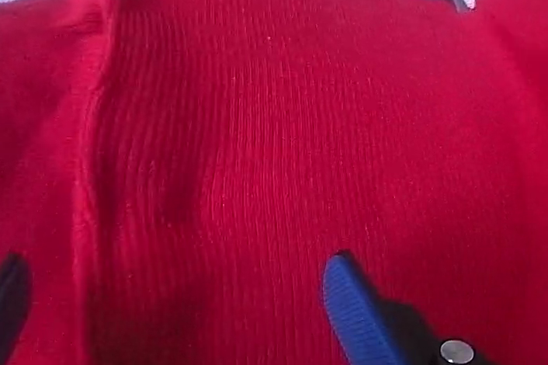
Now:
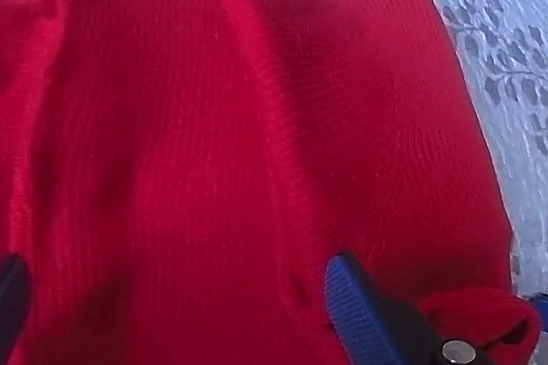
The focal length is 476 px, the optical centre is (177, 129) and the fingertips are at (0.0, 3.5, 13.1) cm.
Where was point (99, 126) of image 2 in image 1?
[159, 135]
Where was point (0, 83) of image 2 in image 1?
[51, 103]
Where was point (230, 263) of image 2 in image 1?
[309, 267]
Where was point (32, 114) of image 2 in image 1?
[88, 127]
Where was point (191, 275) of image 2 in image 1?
[268, 282]
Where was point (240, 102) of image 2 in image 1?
[300, 100]
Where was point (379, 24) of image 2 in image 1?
[427, 17]
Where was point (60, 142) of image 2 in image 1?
[119, 154]
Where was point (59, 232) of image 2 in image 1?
[125, 246]
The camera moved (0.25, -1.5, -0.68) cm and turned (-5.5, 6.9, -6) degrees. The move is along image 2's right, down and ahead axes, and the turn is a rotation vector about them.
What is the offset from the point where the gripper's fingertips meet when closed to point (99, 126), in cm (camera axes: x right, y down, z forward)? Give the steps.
In image 1: (159, 135)
Lens distortion: small
Without the rotation = (159, 135) rotated by (5.5, -6.9, 6) degrees = (103, 84)
Disparity in y = 84 − 126 = -42 px
Pixels from centre = 84 − 129 = -45 px
Depth = (focal length × move down − pixels from centre × move ahead) / disparity = (476 × (-1.5) − (-45) × (-0.68)) / (-42) = (-714 − 30.6) / (-42) = -744.6 / (-42) = 17.7 cm
Right of the camera = (x − centre x) × depth / focal length = (99 − 177) × 17.7 / 476 = -2.9 cm
Down from the camera = (y − centre y) × depth / focal length = (126 − 129) × 17.7 / 476 = -0.1 cm
Offset = (right, down, depth) − fingertips = (-2.9, -0.1, 17.7) − (0.0, 3.5, 13.1) = (-2.9, -3.6, 4.6) cm
Between the fingers? no
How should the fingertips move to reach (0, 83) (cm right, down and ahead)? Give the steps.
In image 1: (51, 103)
Lens distortion: small
Without the rotation = (51, 103) rotated by (5.5, -6.9, 6) degrees = (-8, 38)
Disparity in y = 38 − 83 = -45 px
Pixels from centre = 38 − 129 = -91 px
Depth = (focal length × move down − pixels from centre × move ahead) / disparity = (476 × (-1.5) − (-91) × (-0.68)) / (-45) = (-714 − 61.88) / (-45) = -775.88 / (-45) = 17.2 cm
Right of the camera ≈ -6.7 cm
Down from the camera ≈ -1.8 cm
Offset = (right, down, depth) − fingertips = (-6.7, -1.8, 17.2) − (0.0, 3.5, 13.1) = (-6.7, -5.3, 4.1) cm
Between the fingers? no
